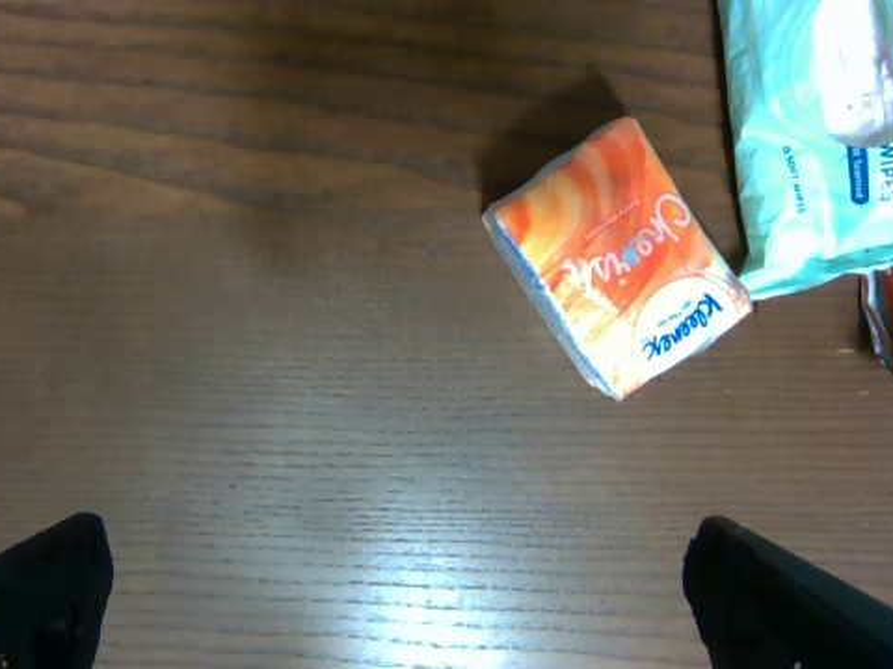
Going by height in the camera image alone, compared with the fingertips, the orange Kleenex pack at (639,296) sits higher.
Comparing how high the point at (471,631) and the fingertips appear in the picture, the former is lower.
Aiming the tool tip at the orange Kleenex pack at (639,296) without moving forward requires 7 cm to the right and 0 cm up.
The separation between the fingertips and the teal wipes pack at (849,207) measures 18 cm.
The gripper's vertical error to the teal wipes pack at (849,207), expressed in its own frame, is 3 cm up.
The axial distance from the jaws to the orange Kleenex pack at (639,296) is 10 cm.
